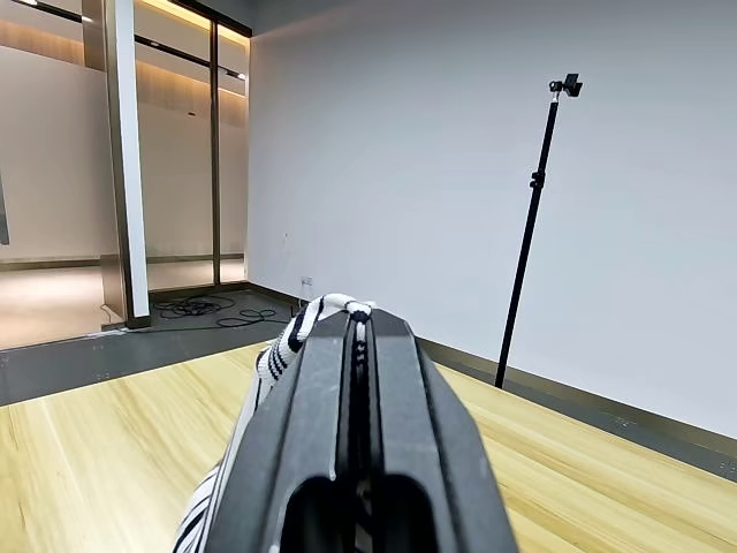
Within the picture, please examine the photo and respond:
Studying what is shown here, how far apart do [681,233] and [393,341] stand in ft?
6.67

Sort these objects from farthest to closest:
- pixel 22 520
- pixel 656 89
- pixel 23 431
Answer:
pixel 656 89, pixel 23 431, pixel 22 520

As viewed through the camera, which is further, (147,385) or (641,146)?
(641,146)

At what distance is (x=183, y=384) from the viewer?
734 mm

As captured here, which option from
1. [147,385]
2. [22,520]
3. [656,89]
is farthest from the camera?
[656,89]

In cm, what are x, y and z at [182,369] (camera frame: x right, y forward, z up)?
(-41.9, 79.0, -16.5)

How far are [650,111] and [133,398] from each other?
7.036 feet

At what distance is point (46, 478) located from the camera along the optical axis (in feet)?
1.54

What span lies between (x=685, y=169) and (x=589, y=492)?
1636mm

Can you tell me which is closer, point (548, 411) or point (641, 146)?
point (548, 411)

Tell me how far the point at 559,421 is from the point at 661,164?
4.819 feet

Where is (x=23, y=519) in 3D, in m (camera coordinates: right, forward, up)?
(-0.415, 0.406, -0.268)

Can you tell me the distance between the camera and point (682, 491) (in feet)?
1.83

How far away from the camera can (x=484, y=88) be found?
72.33 inches

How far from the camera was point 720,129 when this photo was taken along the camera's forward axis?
140.8 centimetres

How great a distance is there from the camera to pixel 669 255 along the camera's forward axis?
157.7cm

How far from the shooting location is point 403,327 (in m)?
0.08

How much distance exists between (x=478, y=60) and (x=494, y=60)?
8.5cm

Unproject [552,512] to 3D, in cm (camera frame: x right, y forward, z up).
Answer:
(26.2, 49.9, -30.8)

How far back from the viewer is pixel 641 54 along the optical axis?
1502 mm

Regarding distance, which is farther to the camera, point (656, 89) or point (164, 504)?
point (656, 89)

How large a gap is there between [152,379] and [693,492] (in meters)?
1.01

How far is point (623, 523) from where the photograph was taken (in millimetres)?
488
